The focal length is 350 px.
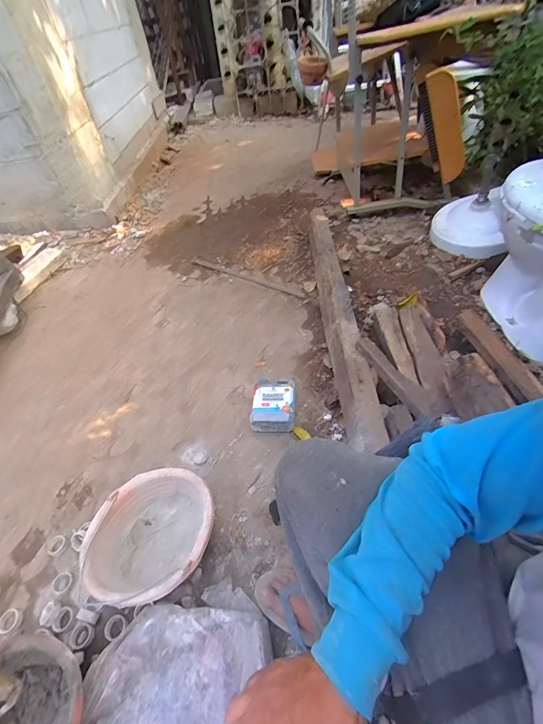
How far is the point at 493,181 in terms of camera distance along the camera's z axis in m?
1.579

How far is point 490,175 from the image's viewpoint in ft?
5.092

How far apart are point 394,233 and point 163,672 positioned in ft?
5.801

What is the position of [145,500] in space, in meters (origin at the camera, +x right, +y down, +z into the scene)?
(-0.289, 0.318, 0.794)

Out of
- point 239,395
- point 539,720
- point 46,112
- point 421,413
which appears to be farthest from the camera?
point 46,112

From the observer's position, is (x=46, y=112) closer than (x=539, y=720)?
No

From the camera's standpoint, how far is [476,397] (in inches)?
31.49

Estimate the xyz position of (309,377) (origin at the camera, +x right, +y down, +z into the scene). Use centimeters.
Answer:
(12.4, 5.0, 114.0)

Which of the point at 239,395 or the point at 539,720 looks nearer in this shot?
the point at 539,720

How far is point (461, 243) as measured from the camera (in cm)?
139.4

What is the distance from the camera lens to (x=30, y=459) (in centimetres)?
102.7

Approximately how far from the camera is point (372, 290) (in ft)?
4.684

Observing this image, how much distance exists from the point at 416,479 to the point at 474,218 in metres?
1.384

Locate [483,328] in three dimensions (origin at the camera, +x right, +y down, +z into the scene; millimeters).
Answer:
(621, -98, 1017)

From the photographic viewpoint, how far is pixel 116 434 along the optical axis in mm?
1058

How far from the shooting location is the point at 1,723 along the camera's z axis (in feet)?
1.800

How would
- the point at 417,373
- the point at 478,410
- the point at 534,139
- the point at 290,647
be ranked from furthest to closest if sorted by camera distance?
the point at 534,139, the point at 417,373, the point at 478,410, the point at 290,647

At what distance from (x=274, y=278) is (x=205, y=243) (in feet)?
2.028

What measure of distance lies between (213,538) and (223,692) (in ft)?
0.924

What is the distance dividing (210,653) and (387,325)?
3.197ft

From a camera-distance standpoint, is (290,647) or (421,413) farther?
(421,413)

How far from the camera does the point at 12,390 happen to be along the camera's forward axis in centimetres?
121.3

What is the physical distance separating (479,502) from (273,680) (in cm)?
25.0
